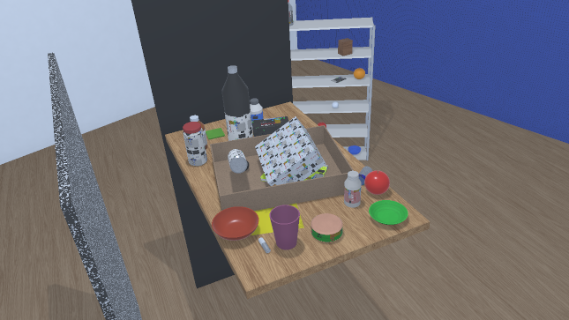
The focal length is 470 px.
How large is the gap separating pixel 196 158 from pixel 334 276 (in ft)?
3.496

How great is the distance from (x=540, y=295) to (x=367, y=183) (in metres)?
1.285

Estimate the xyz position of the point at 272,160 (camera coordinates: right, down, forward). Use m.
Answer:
(-0.039, 0.003, 1.441)

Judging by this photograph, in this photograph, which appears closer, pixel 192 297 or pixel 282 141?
pixel 282 141

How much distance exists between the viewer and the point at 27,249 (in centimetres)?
253.9

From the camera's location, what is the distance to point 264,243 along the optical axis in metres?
1.228

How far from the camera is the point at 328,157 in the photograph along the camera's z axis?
62.30 inches

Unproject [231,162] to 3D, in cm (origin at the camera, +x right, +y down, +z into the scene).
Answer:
(-15.8, 0.8, 137.8)

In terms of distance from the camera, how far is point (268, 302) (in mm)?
2161

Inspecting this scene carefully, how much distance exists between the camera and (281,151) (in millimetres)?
1445

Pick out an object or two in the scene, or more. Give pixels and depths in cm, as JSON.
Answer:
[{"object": "cup", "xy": [285, 231], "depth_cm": 117.8}, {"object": "bowl", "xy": [388, 212], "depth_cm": 132.8}, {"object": "box", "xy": [288, 154], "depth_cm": 141.0}, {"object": "bottle", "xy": [236, 106], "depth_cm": 152.1}]

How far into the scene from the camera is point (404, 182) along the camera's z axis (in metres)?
2.885

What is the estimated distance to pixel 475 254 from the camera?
2360 mm

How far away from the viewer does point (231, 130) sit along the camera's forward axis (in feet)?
5.171

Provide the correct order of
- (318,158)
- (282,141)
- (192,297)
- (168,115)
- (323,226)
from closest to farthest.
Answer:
1. (323,226)
2. (318,158)
3. (282,141)
4. (168,115)
5. (192,297)

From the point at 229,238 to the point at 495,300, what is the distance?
1464 mm

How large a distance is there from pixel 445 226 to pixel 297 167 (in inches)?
57.86

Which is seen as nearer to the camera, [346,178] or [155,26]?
[346,178]
